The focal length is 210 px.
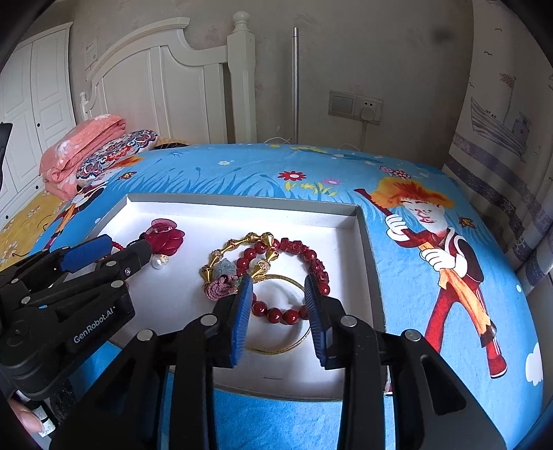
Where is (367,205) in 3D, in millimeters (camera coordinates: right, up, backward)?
(116, 30, -259)

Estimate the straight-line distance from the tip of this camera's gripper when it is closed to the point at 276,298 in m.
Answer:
0.035

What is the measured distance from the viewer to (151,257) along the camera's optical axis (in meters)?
0.185

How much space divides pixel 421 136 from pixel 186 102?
0.902m

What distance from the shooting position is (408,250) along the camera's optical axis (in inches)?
7.84

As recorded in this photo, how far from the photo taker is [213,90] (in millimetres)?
652

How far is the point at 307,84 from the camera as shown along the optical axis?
58.5cm

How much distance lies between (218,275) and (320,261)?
0.084m

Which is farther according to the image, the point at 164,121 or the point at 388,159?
the point at 164,121

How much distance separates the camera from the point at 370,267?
0.152 meters

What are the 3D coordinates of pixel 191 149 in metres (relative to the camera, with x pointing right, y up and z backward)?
(-0.181, 0.167, -0.401)

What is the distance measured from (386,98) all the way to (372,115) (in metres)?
0.082

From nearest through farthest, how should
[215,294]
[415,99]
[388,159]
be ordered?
1. [215,294]
2. [388,159]
3. [415,99]

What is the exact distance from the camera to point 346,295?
0.523 feet

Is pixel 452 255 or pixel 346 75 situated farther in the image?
pixel 346 75

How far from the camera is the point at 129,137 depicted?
0.615m

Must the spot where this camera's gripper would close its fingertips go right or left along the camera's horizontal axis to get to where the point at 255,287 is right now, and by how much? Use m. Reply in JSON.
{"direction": "left", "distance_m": 0.019}

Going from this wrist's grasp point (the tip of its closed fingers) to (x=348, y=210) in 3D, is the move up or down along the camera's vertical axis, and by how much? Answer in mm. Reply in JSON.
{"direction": "up", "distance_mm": 55}

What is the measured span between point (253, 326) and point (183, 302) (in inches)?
2.47

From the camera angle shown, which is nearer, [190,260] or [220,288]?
[220,288]

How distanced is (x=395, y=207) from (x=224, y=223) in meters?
0.218

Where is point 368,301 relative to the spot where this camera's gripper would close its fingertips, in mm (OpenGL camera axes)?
(66, -17, -13)

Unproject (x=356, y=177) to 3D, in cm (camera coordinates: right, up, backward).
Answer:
(12.4, 8.1, -31.6)

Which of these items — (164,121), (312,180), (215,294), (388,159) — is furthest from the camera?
(164,121)

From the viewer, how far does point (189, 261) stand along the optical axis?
187 millimetres

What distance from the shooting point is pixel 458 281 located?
0.531 ft

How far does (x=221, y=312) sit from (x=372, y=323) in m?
0.102
